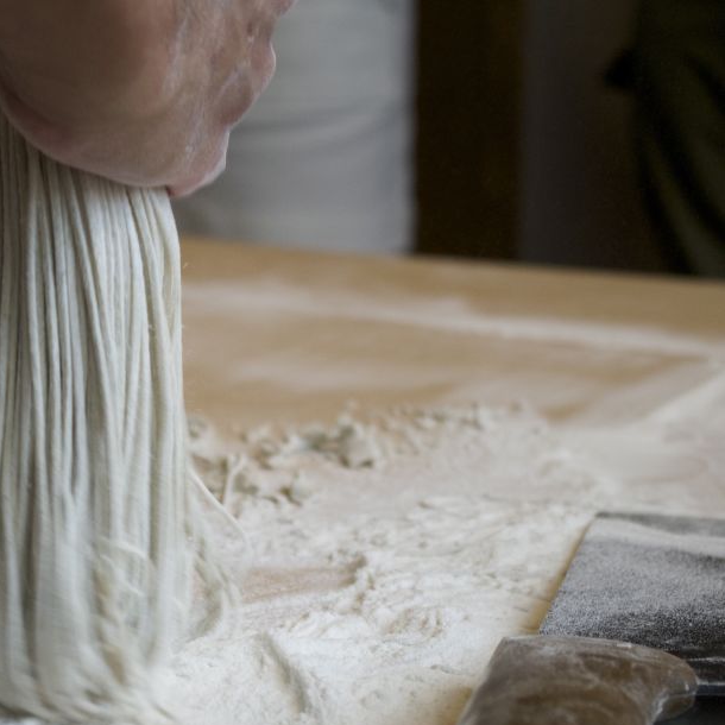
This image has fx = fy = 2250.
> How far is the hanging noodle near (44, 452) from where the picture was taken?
I'd say 32.6 inches.
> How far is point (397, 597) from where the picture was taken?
I'd say 36.9 inches.
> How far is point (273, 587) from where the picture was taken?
I'd say 37.4 inches.
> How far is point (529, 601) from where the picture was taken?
I'd say 36.7 inches.
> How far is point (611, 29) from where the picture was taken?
I'd say 77.8 inches.
